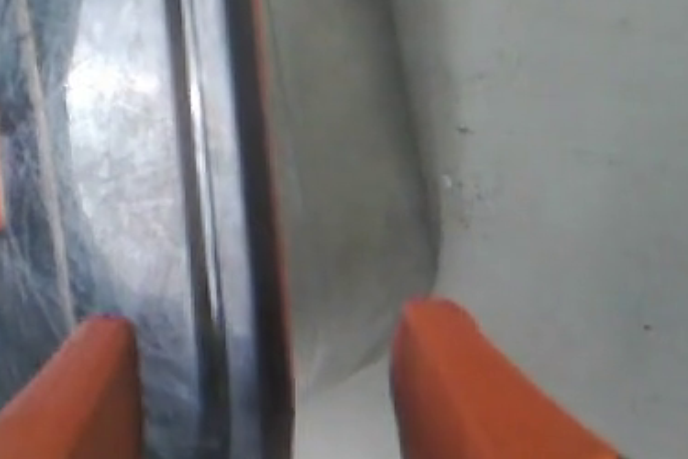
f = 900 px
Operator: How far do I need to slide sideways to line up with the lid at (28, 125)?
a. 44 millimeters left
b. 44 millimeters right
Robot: a
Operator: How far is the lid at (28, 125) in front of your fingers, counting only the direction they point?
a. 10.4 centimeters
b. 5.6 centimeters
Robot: b
